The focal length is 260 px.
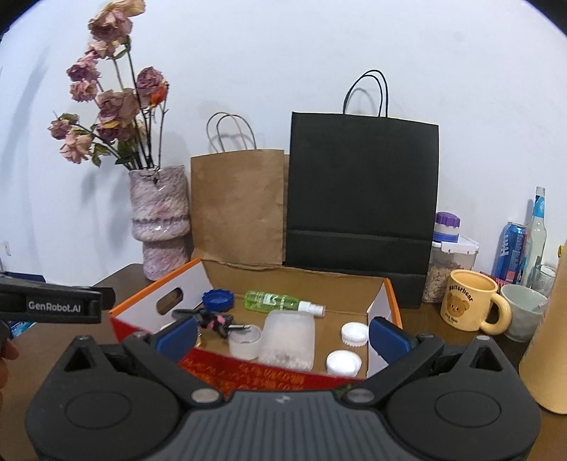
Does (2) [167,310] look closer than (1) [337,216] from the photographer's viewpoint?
Yes

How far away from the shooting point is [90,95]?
0.371 meters

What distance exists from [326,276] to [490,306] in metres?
0.291

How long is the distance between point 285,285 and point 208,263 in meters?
0.148

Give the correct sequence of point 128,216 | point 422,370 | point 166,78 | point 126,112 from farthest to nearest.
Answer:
point 128,216, point 166,78, point 126,112, point 422,370

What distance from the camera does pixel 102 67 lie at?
0.485 meters

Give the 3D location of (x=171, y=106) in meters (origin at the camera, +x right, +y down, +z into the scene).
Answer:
(-0.269, -0.355, 0.510)

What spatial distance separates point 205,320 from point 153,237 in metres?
0.262

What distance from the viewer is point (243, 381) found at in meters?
0.225

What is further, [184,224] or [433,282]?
[184,224]

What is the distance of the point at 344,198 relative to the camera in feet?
1.351

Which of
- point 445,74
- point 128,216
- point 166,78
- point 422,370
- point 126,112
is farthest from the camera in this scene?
point 128,216

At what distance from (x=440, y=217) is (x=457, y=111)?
0.854 feet

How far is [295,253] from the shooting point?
44.9 centimetres

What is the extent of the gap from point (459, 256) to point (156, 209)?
1.891 feet

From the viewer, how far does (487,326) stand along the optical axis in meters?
0.328

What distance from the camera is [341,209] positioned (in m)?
0.418

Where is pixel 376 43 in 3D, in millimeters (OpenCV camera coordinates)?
(193, -448, 394)

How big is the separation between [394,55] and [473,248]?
42.1 cm

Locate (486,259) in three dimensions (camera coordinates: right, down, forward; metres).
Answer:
(0.486, 0.007, 0.499)

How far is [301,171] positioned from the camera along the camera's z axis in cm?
41.1

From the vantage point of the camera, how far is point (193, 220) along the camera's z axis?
0.538 metres

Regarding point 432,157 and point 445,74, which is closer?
point 432,157
